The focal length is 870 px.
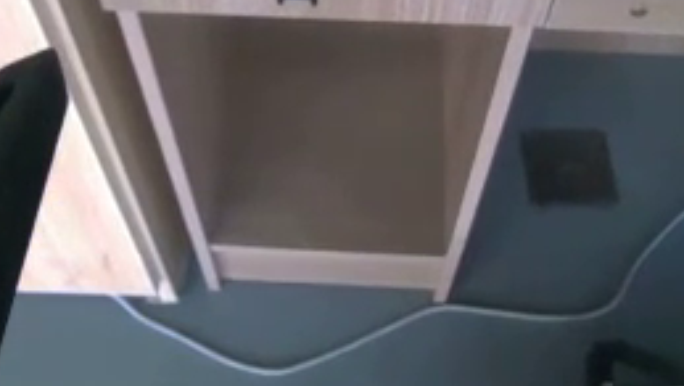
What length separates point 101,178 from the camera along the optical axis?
69.0cm

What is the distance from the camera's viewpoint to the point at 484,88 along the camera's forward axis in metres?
0.68

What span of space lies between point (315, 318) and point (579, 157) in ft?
1.25

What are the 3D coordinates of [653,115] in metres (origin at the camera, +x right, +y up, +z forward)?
(0.395, 0.101, 1.114)

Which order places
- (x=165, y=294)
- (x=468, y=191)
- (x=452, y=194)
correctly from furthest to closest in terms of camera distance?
(x=165, y=294) > (x=452, y=194) > (x=468, y=191)

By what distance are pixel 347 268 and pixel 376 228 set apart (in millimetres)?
59

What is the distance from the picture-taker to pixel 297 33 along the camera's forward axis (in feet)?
3.35

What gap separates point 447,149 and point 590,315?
0.26m

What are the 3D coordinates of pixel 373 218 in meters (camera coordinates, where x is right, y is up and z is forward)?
(0.032, -0.025, 0.920)

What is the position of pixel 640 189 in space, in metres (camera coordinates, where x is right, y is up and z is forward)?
(0.360, 0.007, 1.069)

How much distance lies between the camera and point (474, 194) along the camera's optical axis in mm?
764

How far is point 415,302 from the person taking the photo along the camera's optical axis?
1005mm

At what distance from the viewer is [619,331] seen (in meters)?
0.99

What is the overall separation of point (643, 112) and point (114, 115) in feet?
2.38

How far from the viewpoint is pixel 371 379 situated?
0.97 m

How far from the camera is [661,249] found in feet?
3.40

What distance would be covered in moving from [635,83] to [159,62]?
0.72 m

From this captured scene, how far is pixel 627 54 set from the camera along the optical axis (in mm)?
1160

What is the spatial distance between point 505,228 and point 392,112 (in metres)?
0.20

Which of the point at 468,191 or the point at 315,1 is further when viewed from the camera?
the point at 468,191

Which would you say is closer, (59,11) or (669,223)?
(59,11)

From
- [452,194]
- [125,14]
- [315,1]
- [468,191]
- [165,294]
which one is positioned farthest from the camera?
[165,294]

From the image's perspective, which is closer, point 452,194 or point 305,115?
point 452,194
